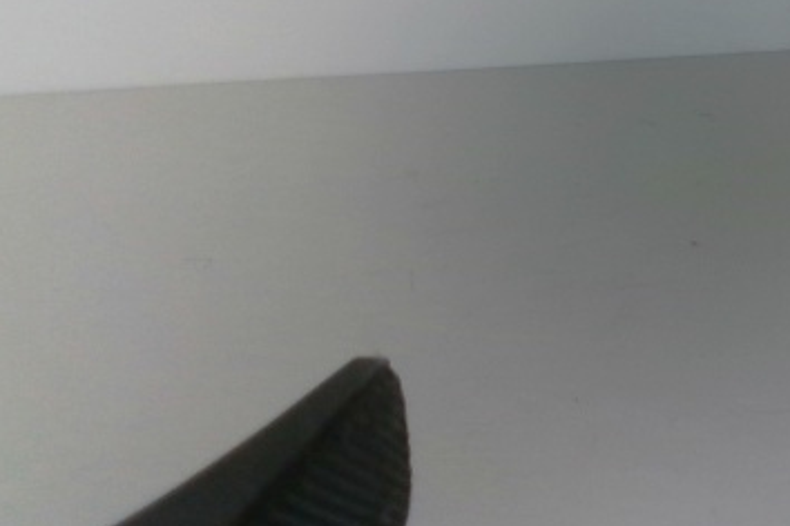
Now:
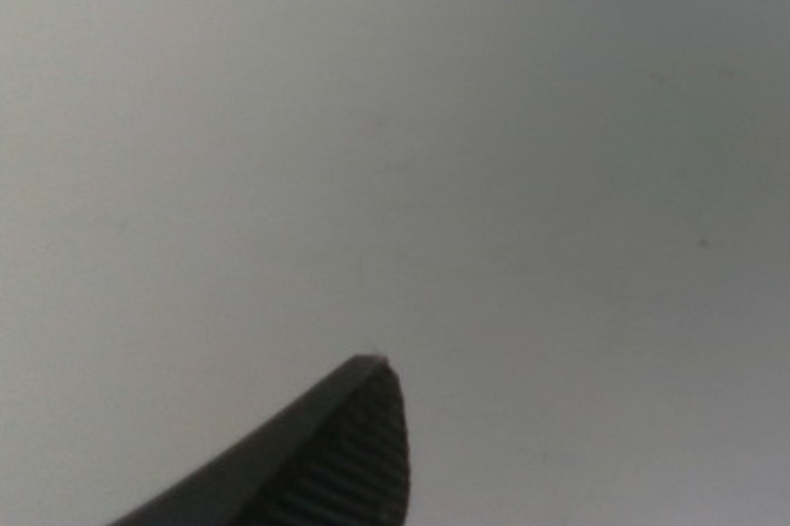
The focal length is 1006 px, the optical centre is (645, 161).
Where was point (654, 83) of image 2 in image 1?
[642, 133]
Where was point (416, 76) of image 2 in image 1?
[436, 145]
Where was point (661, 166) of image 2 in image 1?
[653, 198]
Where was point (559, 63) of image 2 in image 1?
[558, 124]
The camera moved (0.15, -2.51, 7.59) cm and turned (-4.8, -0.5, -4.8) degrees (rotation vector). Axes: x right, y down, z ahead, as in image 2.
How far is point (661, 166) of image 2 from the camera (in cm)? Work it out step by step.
Match in image 1: (653, 198)
Lens distortion: small
Without the rotation = (653, 198) rotated by (4.8, 0.5, 4.8) degrees = (662, 115)
Parallax in y = 115 - 166 = -51 px
Pixels from centre = 115 - 161 = -46 px
Depth = (focal length × move down - pixels from centre × move ahead) / parallax = (1006 × (-2.51) - (-46) × 7.59) / (-51) = (-2525.06 - (-349.14)) / (-51) = -2175.92 / (-51) = 42.7 cm
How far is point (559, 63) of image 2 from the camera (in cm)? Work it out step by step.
Match in image 1: (558, 124)
Lens distortion: small
Without the rotation = (558, 124) rotated by (4.8, 0.5, 4.8) degrees = (573, 32)
Parallax in y = 32 - 63 = -31 px
Pixels from centre = 32 - 161 = -129 px
Depth = (focal length × move down - pixels from centre × move ahead) / parallax = (1006 × (-2.51) - (-129) × 7.59) / (-31) = (-2525.06 - (-979.11)) / (-31) = -1545.95 / (-31) = 49.9 cm
